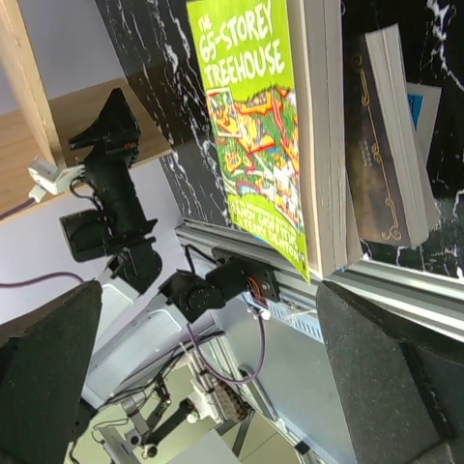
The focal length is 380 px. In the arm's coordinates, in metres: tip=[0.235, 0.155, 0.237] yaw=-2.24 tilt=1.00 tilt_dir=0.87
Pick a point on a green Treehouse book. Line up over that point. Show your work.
Green Treehouse book: at (242, 39)
Going straight down, the gripper lands: right of the image
Error right in the image ≈ -0.133 m
Error up in the image ≈ 0.028 m
Image right, in the arm's axes = (cos(yaw), sin(yaw)) = (cos(-2.24), sin(-2.24)) = (-0.620, -0.784)
Image up, in the arm's axes = (-sin(yaw), cos(yaw)) = (0.784, -0.620)
Move = error right · image right + error up · image up = -0.133 · (-0.620, -0.784) + 0.028 · (0.784, -0.620) = (0.104, 0.087) m
Goal = tip + move = (0.235, 0.155) + (0.104, 0.087) = (0.339, 0.242) m
Distance to move = √(0.104² + 0.087²) = 0.136 m
Lined up before the move (within 0.02 m)? 0.136 ≥ 0.02, so no
